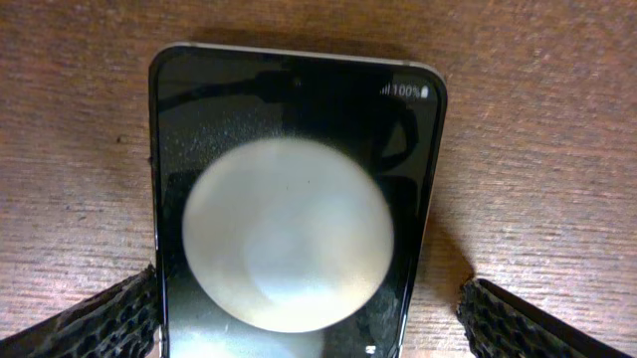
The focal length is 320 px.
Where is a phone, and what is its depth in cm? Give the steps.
Position in the image: (237, 94)
Edges: (153, 200), (429, 200)
Size in the image = 429 - 153 = 276 px
Actual size: about 7.4 cm
Depth = focal length * actual size / size in the image = 320 * 7.4 / 276 = 8.6 cm
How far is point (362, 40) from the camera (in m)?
0.08
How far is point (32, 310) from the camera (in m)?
0.10
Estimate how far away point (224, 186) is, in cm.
8.3
